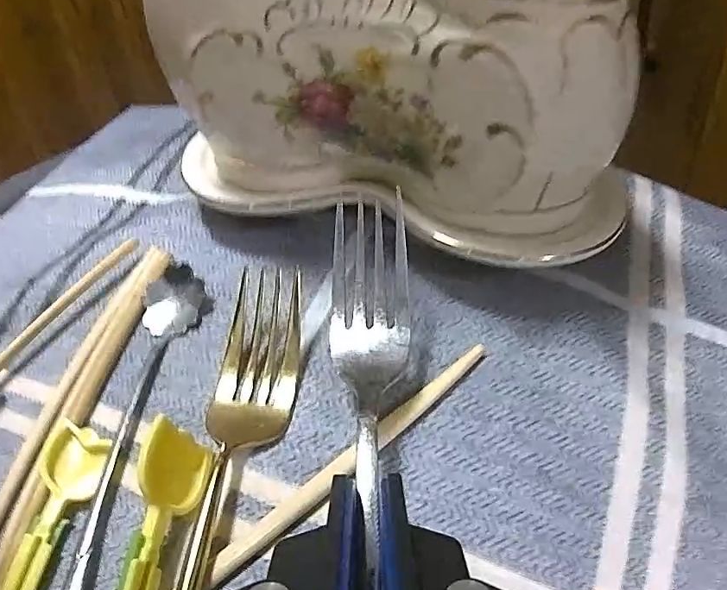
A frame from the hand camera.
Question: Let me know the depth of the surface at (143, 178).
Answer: ~0.254 metres

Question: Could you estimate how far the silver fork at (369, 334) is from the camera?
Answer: ~0.156 metres

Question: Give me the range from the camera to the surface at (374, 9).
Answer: ~0.136 metres

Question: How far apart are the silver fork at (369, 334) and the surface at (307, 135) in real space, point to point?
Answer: ~0.073 metres

